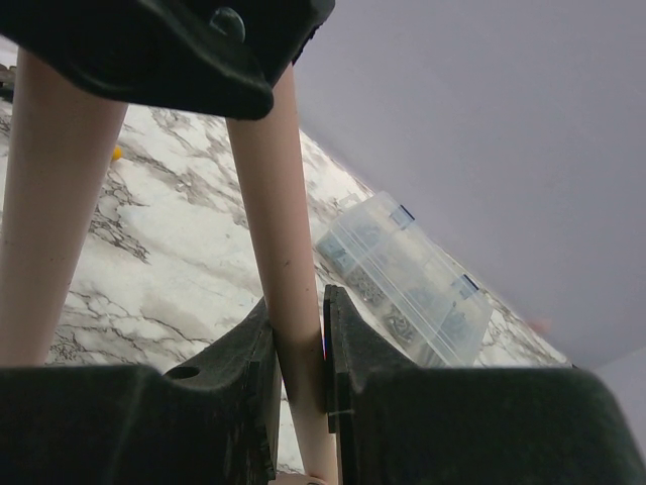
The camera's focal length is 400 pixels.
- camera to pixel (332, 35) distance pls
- 50.3 cm.
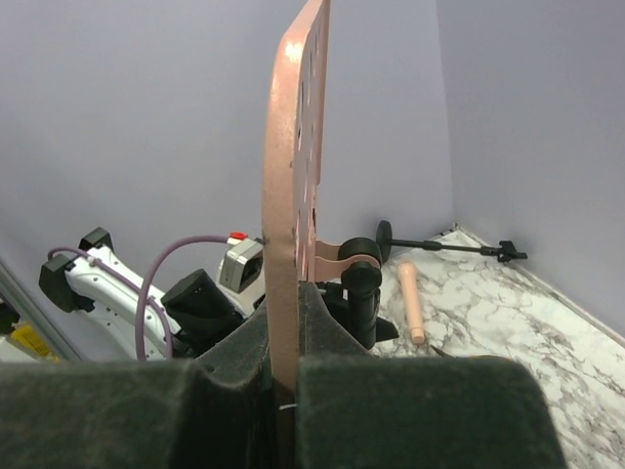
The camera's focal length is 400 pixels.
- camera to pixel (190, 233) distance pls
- 90.3 cm.
